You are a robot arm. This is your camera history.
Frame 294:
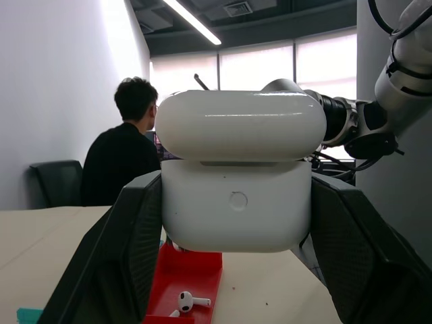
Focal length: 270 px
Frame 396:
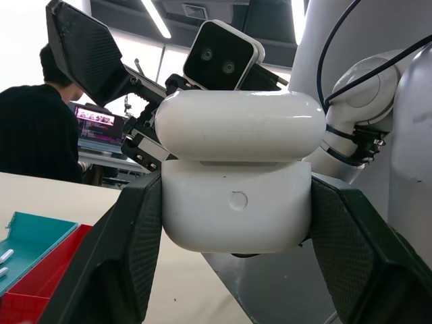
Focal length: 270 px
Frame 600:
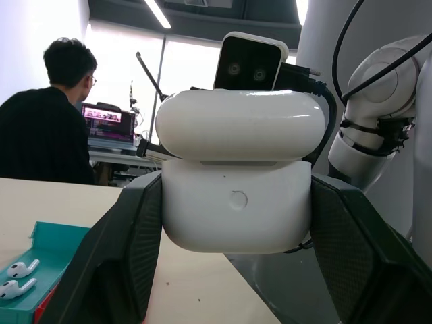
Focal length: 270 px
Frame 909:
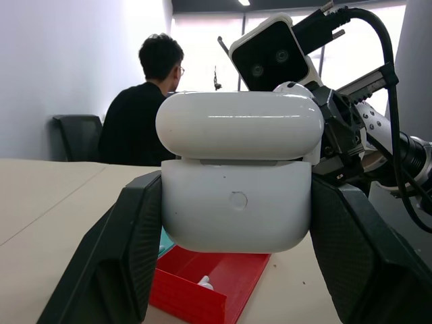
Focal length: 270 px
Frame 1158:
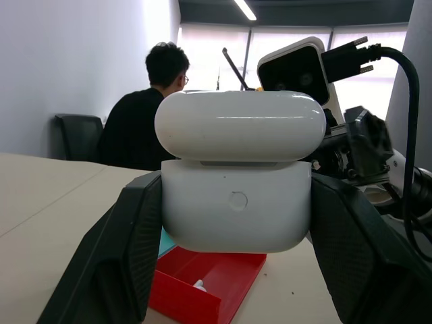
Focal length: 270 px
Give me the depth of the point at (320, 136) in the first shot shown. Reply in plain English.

Maybe 8.0 cm.

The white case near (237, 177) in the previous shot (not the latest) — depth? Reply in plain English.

The white case near (237, 177) in the previous shot (not the latest) sits about 8.7 cm away.

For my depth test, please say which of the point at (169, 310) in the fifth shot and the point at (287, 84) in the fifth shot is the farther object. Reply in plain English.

Looks like the point at (169, 310) in the fifth shot.

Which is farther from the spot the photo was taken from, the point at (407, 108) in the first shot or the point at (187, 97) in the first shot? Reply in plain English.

The point at (407, 108) in the first shot lies farther out.

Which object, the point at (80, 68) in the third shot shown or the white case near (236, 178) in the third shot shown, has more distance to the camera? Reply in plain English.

The point at (80, 68) in the third shot shown is further.

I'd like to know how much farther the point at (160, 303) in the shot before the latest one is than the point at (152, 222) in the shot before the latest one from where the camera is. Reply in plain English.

Close to 17.5 cm.

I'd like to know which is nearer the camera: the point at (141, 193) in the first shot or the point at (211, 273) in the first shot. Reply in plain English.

That would be the point at (141, 193) in the first shot.

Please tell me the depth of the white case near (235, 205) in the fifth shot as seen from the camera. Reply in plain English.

About 8.5 cm from the camera.

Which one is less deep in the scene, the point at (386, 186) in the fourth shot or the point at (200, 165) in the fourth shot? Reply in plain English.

The point at (200, 165) in the fourth shot sits closer.

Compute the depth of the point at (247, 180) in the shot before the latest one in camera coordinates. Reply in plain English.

Roughly 8.7 cm from the viewpoint.

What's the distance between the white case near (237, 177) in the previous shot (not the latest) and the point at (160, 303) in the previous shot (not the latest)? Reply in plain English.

Straight line: 21.9 cm.

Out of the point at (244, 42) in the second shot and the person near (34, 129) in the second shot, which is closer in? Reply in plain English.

The point at (244, 42) in the second shot is closer.

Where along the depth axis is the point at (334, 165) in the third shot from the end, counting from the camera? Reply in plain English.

33.8 cm from the camera.

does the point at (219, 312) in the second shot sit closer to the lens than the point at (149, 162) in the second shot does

No.

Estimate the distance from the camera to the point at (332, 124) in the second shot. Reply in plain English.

It's roughly 30.6 cm from the lens.

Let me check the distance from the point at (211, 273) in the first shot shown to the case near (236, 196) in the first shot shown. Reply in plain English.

About 31.7 cm, straight-line.

